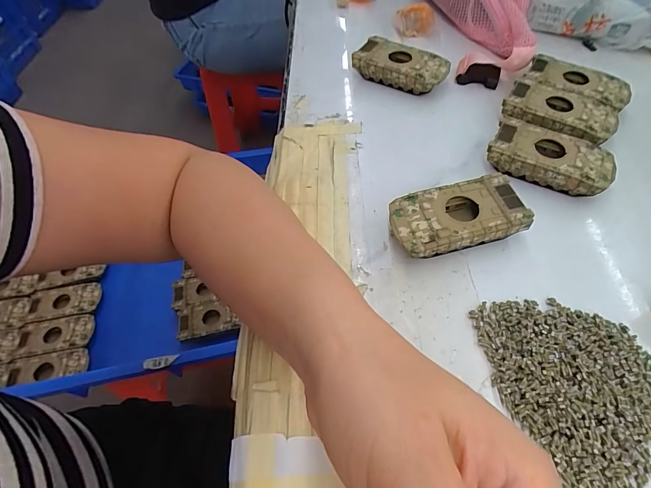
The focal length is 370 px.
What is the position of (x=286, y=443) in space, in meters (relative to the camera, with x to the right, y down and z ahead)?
(-0.020, 0.109, 0.206)

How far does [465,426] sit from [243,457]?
0.146m

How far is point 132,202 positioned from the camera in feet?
0.790

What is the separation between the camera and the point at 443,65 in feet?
1.209

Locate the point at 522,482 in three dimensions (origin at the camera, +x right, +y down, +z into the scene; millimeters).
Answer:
(58, 70, 102)

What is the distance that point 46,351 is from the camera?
0.556 m

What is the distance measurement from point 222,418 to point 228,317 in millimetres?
165

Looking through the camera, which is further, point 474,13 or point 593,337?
point 474,13

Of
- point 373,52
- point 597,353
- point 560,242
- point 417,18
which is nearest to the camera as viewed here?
point 597,353

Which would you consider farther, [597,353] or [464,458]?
[597,353]

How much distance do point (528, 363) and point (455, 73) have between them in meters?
0.308

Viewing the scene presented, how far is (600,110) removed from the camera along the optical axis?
311mm

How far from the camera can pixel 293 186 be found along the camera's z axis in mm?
311

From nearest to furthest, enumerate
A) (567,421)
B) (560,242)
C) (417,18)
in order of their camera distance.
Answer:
(567,421) < (560,242) < (417,18)

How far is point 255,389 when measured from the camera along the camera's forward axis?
0.727 ft

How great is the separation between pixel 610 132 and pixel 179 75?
153.7cm

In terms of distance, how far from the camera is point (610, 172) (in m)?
0.273

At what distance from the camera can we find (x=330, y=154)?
1.107 feet

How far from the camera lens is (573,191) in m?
0.277

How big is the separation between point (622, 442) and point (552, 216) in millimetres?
160

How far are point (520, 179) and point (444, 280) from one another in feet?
0.405

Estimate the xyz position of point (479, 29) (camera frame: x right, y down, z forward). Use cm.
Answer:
(18.5, -25.6, 42.1)

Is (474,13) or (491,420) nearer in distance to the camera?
(491,420)
